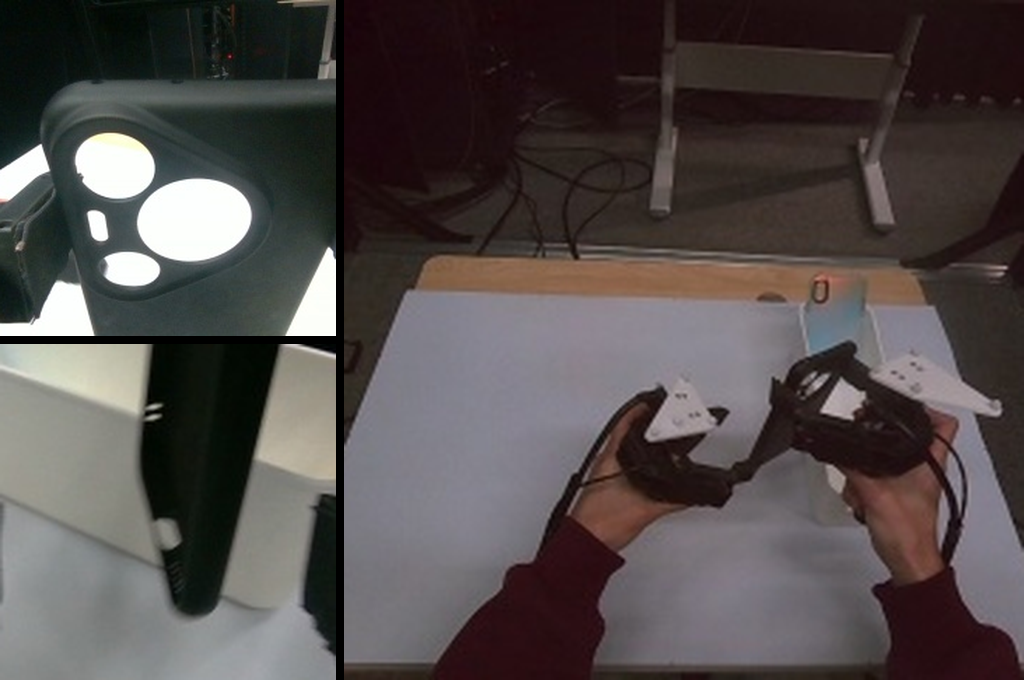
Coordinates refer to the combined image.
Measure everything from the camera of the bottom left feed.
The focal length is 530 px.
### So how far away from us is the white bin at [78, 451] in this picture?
24.2 cm from the camera.

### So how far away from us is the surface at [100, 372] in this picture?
32.2 cm from the camera.

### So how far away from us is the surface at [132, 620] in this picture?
25.7 cm from the camera.

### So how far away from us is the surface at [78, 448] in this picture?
24.1 cm from the camera.

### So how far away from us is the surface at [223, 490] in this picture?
11.7 cm from the camera.

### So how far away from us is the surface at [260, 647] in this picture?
25.6 cm from the camera.

